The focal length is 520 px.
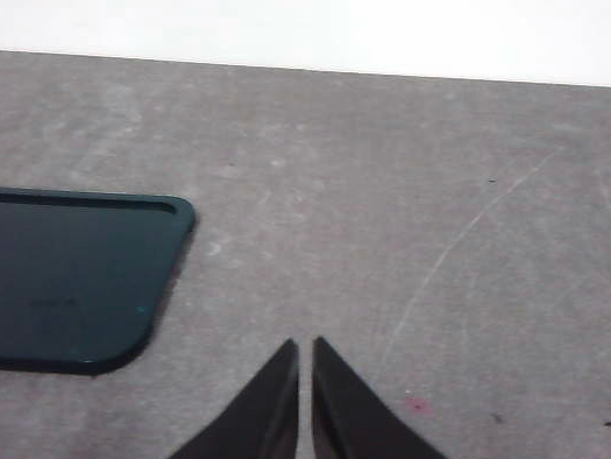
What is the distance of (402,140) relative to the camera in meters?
0.519

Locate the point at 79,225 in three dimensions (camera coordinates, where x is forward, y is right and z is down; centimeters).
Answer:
(36.0, -15.5, -0.3)

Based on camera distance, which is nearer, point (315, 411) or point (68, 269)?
point (315, 411)

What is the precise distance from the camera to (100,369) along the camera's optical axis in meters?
0.259

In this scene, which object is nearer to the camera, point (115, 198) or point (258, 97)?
point (115, 198)

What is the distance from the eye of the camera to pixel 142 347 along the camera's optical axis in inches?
10.75

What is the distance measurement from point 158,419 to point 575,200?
0.363 m

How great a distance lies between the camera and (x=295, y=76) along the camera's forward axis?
670 mm

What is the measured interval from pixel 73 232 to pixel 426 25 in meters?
0.490

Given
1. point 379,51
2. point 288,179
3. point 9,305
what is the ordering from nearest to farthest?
point 9,305, point 288,179, point 379,51

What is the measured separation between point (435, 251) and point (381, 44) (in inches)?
15.27

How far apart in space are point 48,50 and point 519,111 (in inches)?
23.56

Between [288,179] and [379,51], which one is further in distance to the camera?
[379,51]

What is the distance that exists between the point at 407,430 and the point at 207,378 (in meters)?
0.194

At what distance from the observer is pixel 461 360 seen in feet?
0.918

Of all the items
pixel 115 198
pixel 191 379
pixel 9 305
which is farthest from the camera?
pixel 115 198

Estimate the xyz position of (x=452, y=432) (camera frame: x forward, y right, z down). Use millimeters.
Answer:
(242, 67, 93)

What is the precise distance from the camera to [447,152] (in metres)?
0.500

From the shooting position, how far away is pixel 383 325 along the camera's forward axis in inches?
11.75

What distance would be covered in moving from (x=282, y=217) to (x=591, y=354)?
215mm

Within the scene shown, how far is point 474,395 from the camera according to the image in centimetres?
26.0

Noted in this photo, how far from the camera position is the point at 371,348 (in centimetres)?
28.3

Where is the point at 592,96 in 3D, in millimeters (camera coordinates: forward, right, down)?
(661, 359, -167)
